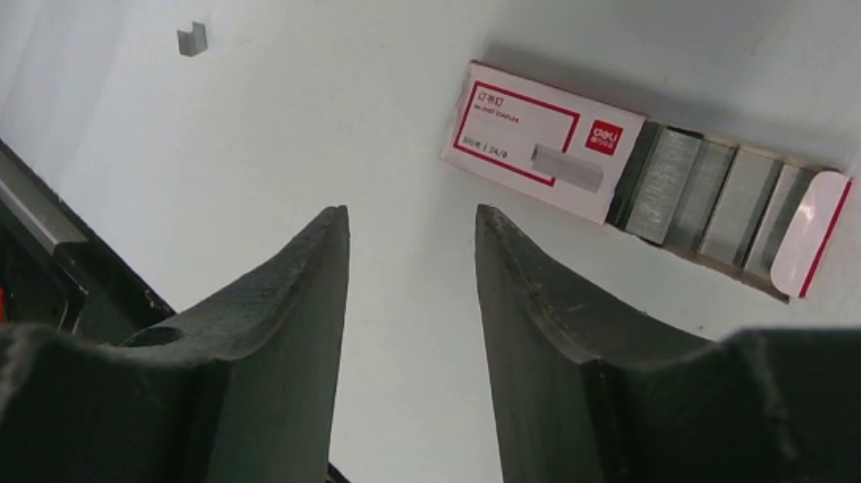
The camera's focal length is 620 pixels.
With a tolerance of 0.04 m, is the gripper pointed at the red-and-white sleeve? Answer: no
How far to the left or right of where the gripper is pointing is the staple box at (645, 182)? Answer: right: 0.074 m
sideways move needed to align with the tray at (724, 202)? Answer: right: 0.095 m
Give me the side offset to the small grey strip, measured from the fingertips. Answer: right: 0.052 m
How far does the arm still need to advance before the fingertips are even with the tray? Answer: 0.023 m
